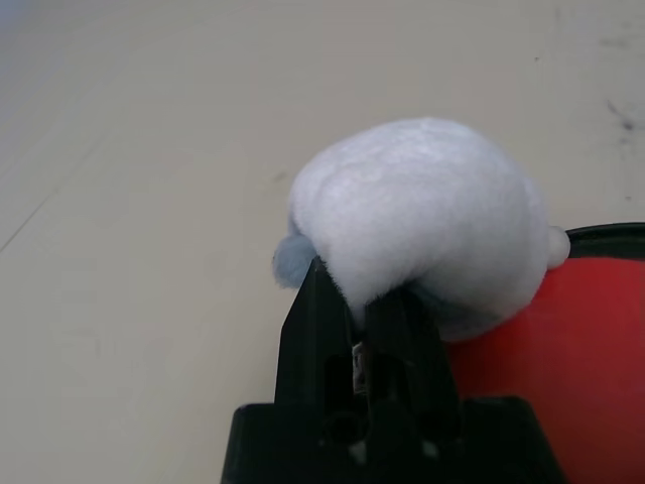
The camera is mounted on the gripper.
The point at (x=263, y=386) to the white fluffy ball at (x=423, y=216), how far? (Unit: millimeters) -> 105
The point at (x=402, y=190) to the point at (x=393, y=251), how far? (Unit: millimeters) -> 15
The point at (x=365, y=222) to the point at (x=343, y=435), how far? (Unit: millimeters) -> 46
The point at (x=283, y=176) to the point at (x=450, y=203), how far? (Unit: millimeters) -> 139
